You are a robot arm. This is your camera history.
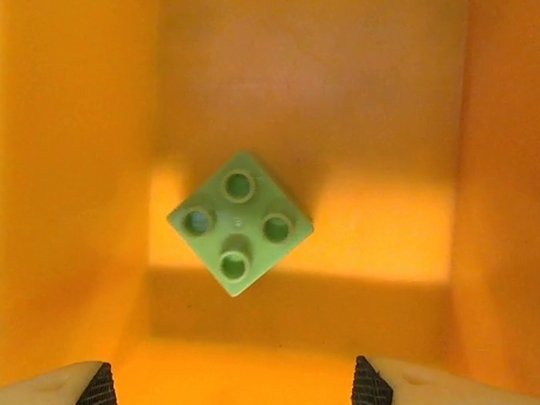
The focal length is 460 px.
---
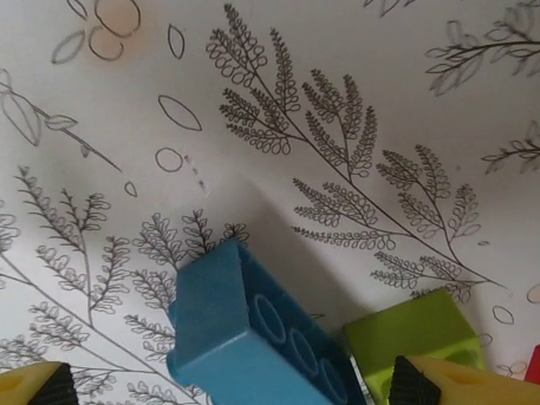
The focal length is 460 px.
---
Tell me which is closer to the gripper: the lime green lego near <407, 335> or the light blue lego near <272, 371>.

light blue lego

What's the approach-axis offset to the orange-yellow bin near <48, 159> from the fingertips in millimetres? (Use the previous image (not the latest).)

30

